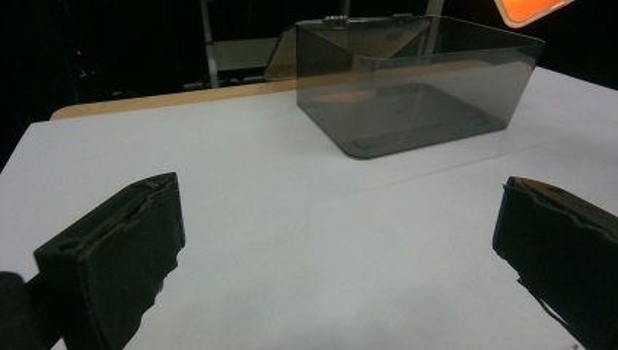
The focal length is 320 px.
Operator: Where along the depth axis is the point at (51, 124), counting from the camera, in meters? A rough figure will do.
Robot: ~0.36 meters
Operator: When you look at this photo, can you tell me which of the two, the point at (241, 323) or the point at (241, 196), is positioned farther away from the camera that took it?
Robot: the point at (241, 196)
Operator: How much further from the camera does the point at (118, 44) appear to be than the point at (526, 142), in meters? A rough figure will do.
Robot: ~1.15 meters
Operator: Let me know the depth of the point at (449, 159). Answer in meters. A rough figure will do.
Robot: ~0.32 meters
Operator: How far does the camera sit from the point at (382, 143), in meters? A rough figure will do.
Robot: ~0.31 meters
